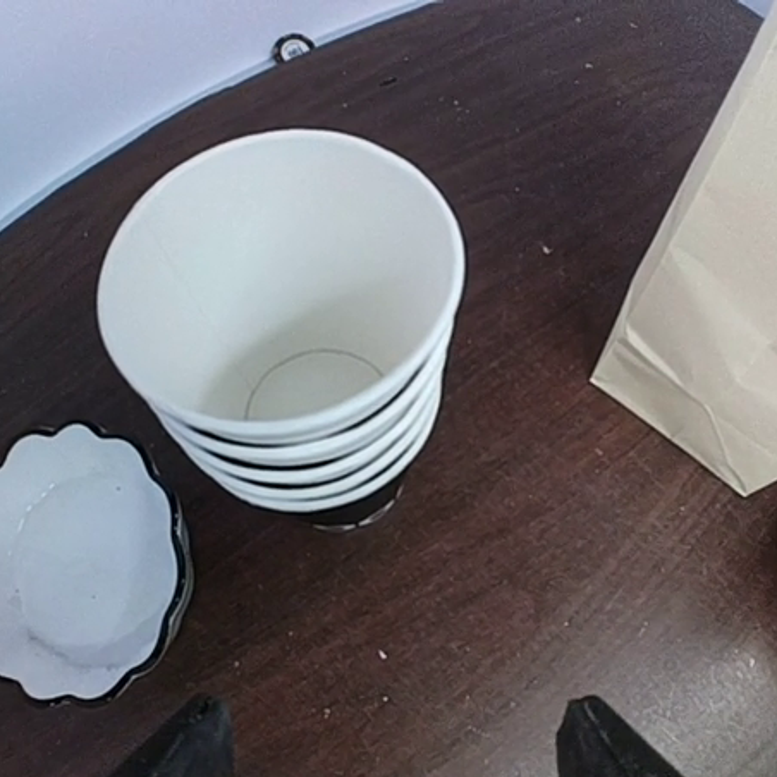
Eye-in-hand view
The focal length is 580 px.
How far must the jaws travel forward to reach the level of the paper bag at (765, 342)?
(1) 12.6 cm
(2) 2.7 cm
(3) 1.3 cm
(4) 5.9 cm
1
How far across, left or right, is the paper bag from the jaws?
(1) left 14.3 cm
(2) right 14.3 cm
2
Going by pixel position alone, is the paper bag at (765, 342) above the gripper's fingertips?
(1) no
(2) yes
2
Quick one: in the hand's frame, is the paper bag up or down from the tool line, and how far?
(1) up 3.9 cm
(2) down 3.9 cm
1
